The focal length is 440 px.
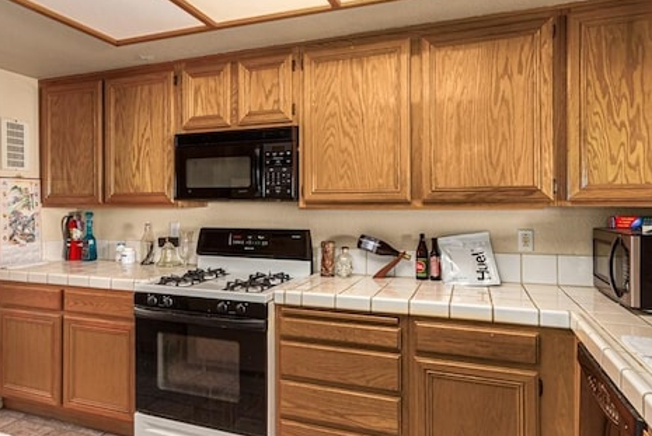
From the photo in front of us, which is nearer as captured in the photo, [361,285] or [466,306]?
[466,306]

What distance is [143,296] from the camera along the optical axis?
89.3 inches

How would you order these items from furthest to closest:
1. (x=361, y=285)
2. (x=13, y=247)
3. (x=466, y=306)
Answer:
1. (x=13, y=247)
2. (x=361, y=285)
3. (x=466, y=306)

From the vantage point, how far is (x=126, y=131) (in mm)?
2702

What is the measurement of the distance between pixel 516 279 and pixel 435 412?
0.83 metres

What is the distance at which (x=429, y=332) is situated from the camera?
1.88 metres

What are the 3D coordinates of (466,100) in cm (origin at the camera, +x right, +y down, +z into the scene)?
(64, -55, 208)

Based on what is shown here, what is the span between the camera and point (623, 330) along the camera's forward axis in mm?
1551

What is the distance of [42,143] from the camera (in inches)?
116

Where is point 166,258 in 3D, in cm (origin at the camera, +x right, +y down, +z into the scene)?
(-104, 26, 282)

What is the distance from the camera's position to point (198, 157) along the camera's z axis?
8.28 feet

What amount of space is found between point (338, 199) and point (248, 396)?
1.04 meters

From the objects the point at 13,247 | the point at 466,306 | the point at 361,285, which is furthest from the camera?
the point at 13,247

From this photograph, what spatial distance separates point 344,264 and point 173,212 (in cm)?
127

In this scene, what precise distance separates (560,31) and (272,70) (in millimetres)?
1367

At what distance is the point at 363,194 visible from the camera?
2.24 metres

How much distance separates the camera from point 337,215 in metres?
2.58

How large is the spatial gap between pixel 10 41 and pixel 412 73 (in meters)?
2.10

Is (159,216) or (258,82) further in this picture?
(159,216)

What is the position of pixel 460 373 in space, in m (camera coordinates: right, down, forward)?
(0.54, 0.62, 1.85)

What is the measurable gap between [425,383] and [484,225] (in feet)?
2.97

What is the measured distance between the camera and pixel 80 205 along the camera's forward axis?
113 inches

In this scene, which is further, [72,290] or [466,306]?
[72,290]
